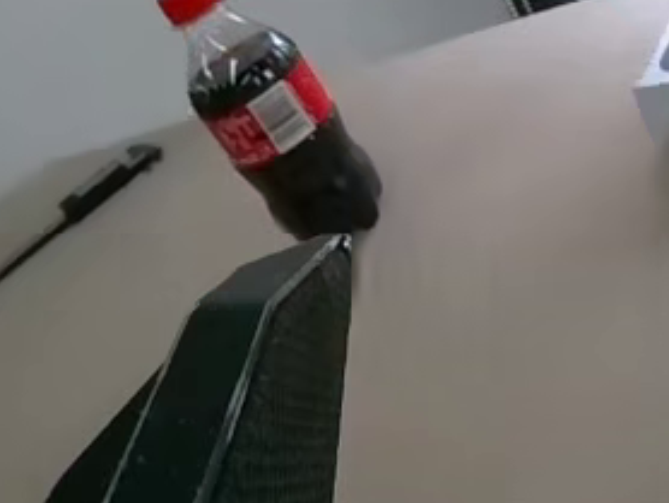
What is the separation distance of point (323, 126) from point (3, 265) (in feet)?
1.25

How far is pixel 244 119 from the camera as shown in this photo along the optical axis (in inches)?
18.26

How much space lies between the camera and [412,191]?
0.50 m

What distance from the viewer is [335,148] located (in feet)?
1.57

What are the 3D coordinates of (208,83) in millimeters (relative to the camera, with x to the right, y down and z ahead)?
(-59, -81, 466)

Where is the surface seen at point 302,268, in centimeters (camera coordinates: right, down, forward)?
(-0.3, 0.1, 8.7)

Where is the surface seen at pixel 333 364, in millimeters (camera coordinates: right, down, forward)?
(0, 11, 94)

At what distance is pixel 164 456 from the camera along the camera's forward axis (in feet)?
0.21

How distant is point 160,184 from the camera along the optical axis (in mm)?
735

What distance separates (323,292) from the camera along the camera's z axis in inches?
3.63

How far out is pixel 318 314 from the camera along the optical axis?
89 mm

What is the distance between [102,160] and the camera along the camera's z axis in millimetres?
838

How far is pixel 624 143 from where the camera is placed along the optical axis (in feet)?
1.39
